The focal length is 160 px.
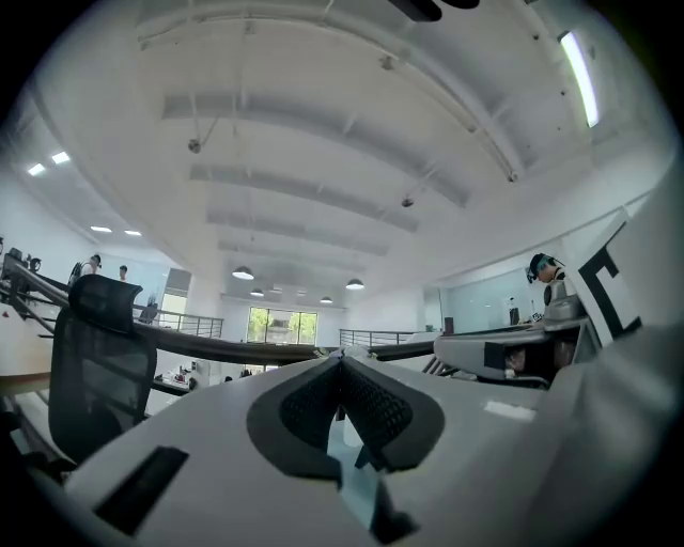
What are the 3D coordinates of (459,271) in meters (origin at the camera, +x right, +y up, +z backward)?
(2.537, 0.036, -3.038)

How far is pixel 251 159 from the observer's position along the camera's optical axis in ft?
7.918

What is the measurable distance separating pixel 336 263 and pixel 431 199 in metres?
3.740

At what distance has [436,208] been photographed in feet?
10.793

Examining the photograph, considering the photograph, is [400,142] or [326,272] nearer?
[400,142]

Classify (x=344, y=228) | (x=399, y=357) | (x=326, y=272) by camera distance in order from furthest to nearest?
(x=326, y=272) > (x=344, y=228) > (x=399, y=357)

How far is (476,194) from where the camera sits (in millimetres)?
2602

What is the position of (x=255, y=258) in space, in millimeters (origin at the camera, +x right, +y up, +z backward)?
(-3151, 573, -5511)

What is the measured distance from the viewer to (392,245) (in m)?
5.080

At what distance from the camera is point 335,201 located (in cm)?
345.0

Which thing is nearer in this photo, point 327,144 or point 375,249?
point 327,144

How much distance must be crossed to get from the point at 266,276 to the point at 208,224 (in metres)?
2.870

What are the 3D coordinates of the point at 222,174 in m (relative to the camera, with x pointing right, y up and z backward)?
(-2.486, 2.076, -2.607)

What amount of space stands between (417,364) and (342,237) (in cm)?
382.6

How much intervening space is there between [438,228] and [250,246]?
5.642 m

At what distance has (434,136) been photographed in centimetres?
176.9

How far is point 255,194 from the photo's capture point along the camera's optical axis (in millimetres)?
3214

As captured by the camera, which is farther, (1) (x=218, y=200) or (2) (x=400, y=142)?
(1) (x=218, y=200)

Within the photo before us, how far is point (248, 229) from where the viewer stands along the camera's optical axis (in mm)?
4044

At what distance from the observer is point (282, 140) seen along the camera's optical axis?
6.884ft

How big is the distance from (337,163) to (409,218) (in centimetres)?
228.9

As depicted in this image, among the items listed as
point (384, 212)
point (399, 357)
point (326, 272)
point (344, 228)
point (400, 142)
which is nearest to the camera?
point (399, 357)

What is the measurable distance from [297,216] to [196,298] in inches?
170.85
